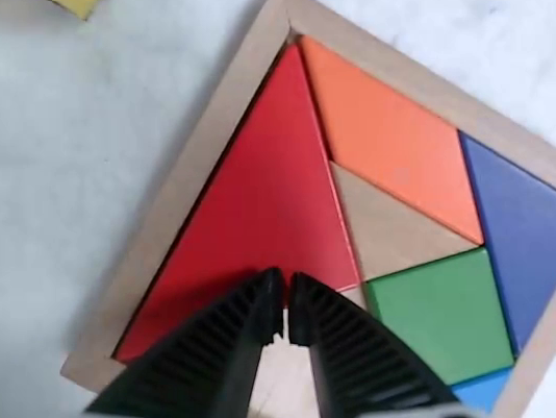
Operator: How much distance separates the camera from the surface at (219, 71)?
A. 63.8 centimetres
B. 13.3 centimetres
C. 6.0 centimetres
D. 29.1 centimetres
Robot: B
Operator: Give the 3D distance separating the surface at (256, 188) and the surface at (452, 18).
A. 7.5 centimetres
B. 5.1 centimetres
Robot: A
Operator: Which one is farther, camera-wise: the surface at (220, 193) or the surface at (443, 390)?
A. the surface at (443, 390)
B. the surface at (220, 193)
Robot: B
